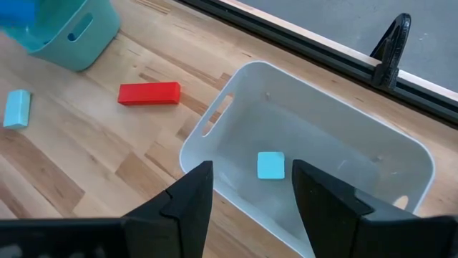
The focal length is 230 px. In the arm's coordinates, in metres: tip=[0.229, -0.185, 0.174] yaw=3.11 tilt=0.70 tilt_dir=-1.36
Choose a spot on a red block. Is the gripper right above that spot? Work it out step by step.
Red block: pixel (159, 93)
Spot straight below the gripper: (273, 191)
Offset right in the image ≈ -0.151 m
Offset up in the image ≈ 0.134 m
Image right, in the arm's axes = (cos(yaw), sin(yaw)) = (cos(3.11), sin(3.11)) = (-1.000, 0.032)
Image up, in the arm's axes = (-sin(yaw), cos(yaw)) = (-0.032, -1.000)
Move = offset right * image right + offset up * image up = -0.151 * (-1.000, 0.032) + 0.134 * (-0.032, -1.000) = (0.147, -0.139) m
Goal = tip + move = (0.229, -0.185) + (0.147, -0.139) = (0.376, -0.324) m
Length of the move = sqrt(0.147^2 + (-0.139)^2) = 0.202 m
Lined up (within 0.02 m)? 0.202 >= 0.02, so no
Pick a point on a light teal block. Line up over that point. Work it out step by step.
Light teal block: pixel (15, 121)
Spot straight below the gripper: (273, 191)
Offset right in the image ≈ -0.394 m
Offset up in the image ≈ 0.108 m
Image right, in the arm's axes = (cos(yaw), sin(yaw)) = (cos(3.11), sin(3.11)) = (-1.000, 0.032)
Image up, in the arm's axes = (-sin(yaw), cos(yaw)) = (-0.032, -1.000)
Move = offset right * image right + offset up * image up = -0.394 * (-1.000, 0.032) + 0.108 * (-0.032, -1.000) = (0.391, -0.121) m
Goal = tip + move = (0.229, -0.185) + (0.391, -0.121) = (0.620, -0.306) m
Length of the move = sqrt(0.391^2 + (-0.121)^2) = 0.409 m
Lined up already (within 0.02 m)? 0.409 >= 0.02, so no
